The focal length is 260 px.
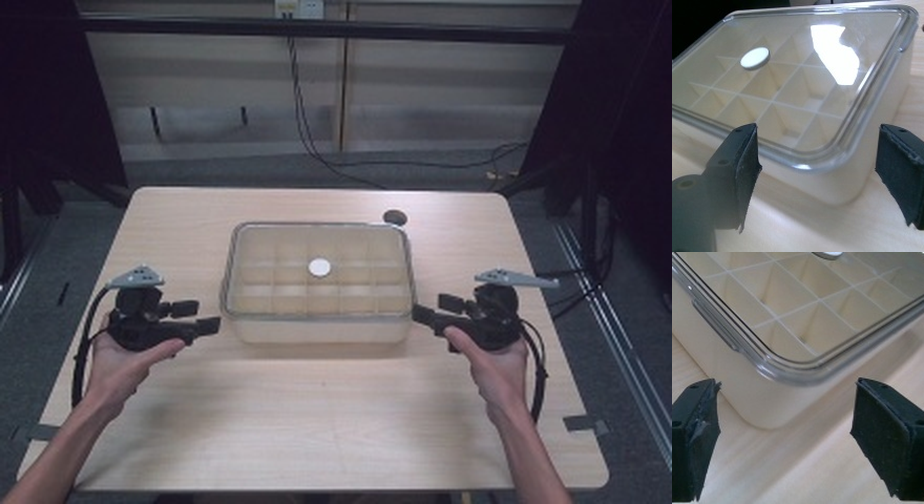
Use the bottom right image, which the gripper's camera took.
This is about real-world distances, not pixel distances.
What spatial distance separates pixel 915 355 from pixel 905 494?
289 mm

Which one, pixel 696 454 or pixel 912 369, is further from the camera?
pixel 912 369

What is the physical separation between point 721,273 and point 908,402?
185 mm

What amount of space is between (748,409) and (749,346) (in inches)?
2.36

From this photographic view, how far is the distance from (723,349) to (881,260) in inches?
10.72

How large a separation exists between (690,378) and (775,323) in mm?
80

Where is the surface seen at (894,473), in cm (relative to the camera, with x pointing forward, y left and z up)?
(8.1, -2.7, -2.8)

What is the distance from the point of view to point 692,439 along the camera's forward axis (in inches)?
2.71

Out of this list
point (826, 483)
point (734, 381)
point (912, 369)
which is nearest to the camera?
point (734, 381)

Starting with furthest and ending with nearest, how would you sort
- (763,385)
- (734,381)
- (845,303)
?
(845,303)
(734,381)
(763,385)

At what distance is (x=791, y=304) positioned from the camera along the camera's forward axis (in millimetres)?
263

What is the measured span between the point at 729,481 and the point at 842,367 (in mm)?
103

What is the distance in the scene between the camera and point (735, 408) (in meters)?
0.19

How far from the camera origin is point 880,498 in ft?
0.68

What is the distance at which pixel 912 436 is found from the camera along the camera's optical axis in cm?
7.4

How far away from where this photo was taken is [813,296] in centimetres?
24.3

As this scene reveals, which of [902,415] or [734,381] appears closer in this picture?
[902,415]

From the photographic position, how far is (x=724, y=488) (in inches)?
6.48

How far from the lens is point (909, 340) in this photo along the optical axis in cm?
35.5

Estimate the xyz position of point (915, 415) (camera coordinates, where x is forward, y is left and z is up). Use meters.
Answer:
(0.079, -0.033, -0.011)

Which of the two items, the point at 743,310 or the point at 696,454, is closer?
the point at 696,454

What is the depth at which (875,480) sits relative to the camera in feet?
0.70

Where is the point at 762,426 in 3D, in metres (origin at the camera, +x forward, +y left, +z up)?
(0.193, 0.026, -0.036)
